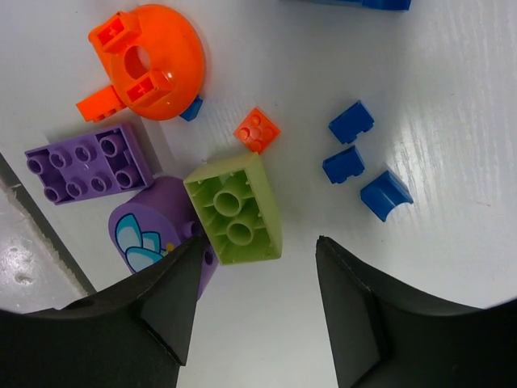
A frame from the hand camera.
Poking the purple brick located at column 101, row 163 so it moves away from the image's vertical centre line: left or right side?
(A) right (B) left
(A)
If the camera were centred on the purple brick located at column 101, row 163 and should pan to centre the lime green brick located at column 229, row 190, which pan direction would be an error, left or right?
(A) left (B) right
(A)
